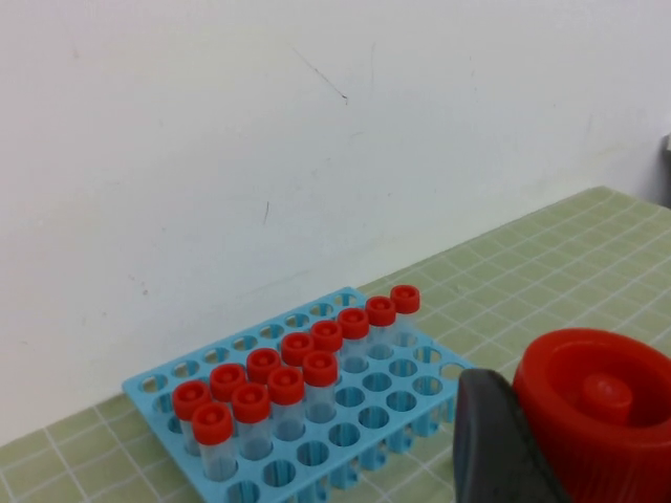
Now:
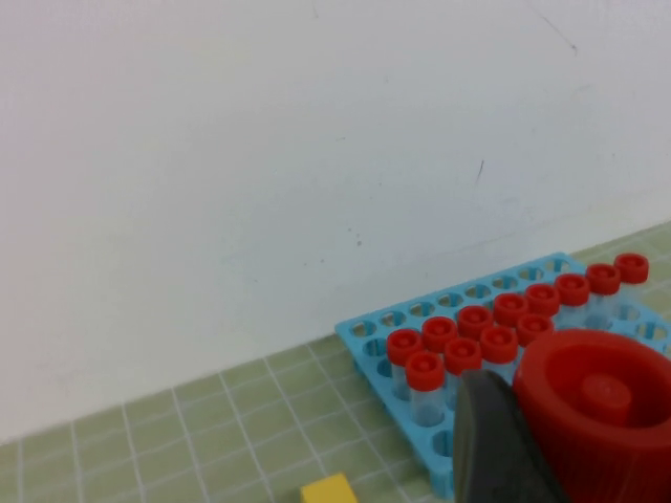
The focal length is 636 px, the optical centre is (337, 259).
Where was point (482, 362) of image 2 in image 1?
[272, 405]
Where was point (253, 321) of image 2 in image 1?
[25, 389]
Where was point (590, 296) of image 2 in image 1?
[370, 328]
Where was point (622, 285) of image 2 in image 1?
[397, 315]
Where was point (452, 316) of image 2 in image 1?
[243, 361]
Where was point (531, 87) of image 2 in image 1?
[305, 132]
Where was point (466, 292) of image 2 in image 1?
[260, 334]
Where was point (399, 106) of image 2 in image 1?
[175, 151]
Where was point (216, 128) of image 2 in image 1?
out of view
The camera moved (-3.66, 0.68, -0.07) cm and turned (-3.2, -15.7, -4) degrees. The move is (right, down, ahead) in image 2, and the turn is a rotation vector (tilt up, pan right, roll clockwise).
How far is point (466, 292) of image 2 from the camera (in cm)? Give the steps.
In image 1: (260, 334)
Lens distortion: small
With the camera's turn undone = (260, 334) rotated by (3.2, 15.7, 4) degrees = (431, 299)
Disparity in x = 431 − 466 = -35 px
Pixels from centre = 431 − 337 = 94 px
Depth = (focal length × move right − pixels from centre × move ahead) / disparity = (636 × (-3.66) − 94 × (-0.07)) / (-35) = (-2327.76 − (-6.58)) / (-35) = -2321.18 / (-35) = 66.3 cm
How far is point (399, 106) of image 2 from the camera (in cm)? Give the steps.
In image 1: (175, 151)
Lens distortion: small
With the camera's turn undone = (175, 151) rotated by (3.2, 15.7, 4) degrees = (361, 113)
Disparity in x = 361 − 399 = -38 px
Pixels from centre = 361 − 337 = 24 px
Depth = (focal length × move right − pixels from centre × move ahead) / disparity = (636 × (-3.66) − 24 × (-0.07)) / (-38) = (-2327.76 − (-1.68)) / (-38) = -2326.08 / (-38) = 61.2 cm
